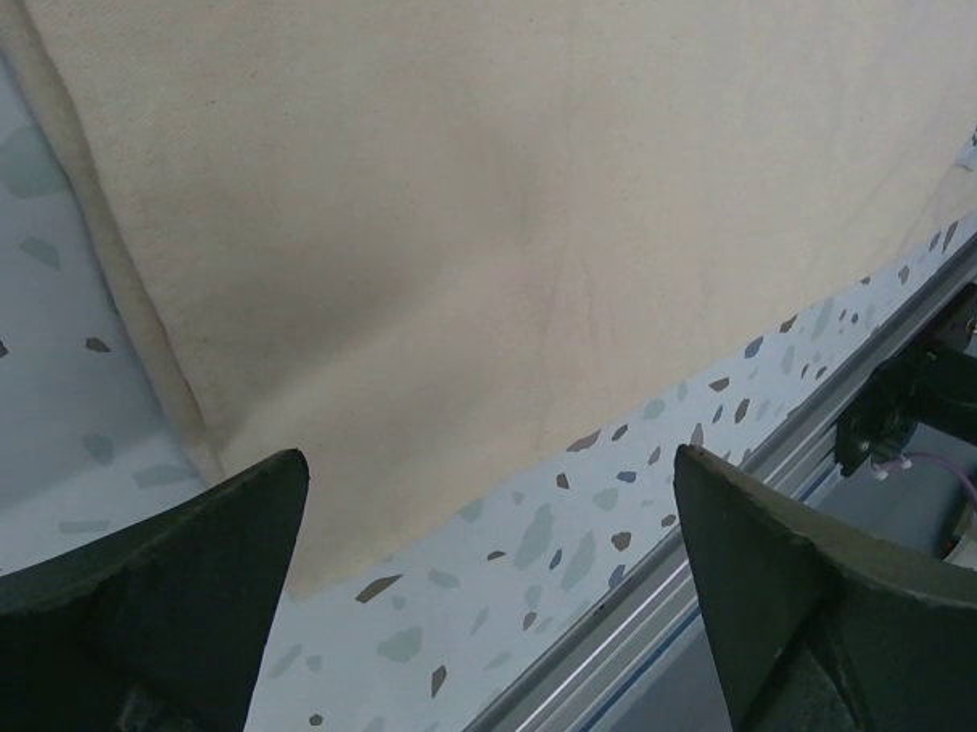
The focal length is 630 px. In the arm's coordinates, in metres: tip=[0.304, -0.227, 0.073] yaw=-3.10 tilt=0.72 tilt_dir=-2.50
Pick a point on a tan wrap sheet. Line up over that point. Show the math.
Tan wrap sheet: pixel (424, 216)
Where the gripper would land: (384, 363)
Gap right in the image ≈ 0.016 m
Gap up in the image ≈ 0.042 m
Image right, in the arm's axes = (cos(yaw), sin(yaw)) = (cos(-3.10), sin(-3.10)) = (-0.999, -0.042)
Image up, in the arm's axes = (-sin(yaw), cos(yaw)) = (0.042, -0.999)
Move = gap right · image right + gap up · image up = 0.016 · (-0.999, -0.042) + 0.042 · (0.042, -0.999) = (-0.014, -0.043) m
Target = tip + move = (0.304, -0.227) + (-0.014, -0.043) = (0.290, -0.270) m
Length of the move = √((-0.014)² + (-0.043)²) = 0.045 m
Lined up to begin with (within 0.02 m)? 0.045 ≥ 0.02, so no
